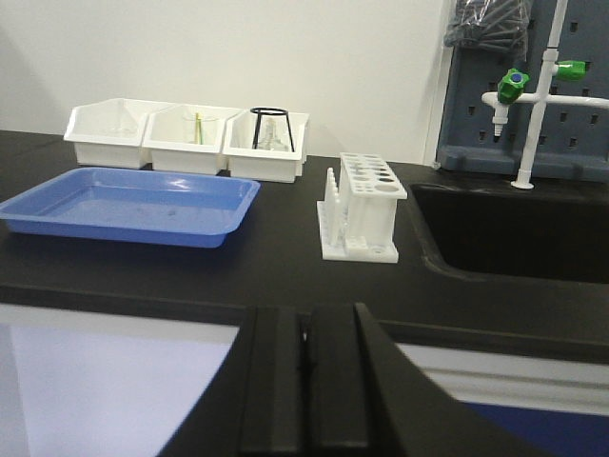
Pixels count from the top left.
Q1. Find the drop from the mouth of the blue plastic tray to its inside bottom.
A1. 3.1 centimetres

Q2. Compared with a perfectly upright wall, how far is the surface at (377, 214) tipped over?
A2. 8°

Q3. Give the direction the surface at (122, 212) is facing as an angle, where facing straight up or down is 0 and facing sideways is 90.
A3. 1°

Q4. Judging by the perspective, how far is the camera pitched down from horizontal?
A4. 22°

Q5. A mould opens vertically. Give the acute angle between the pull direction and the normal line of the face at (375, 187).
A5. 4°

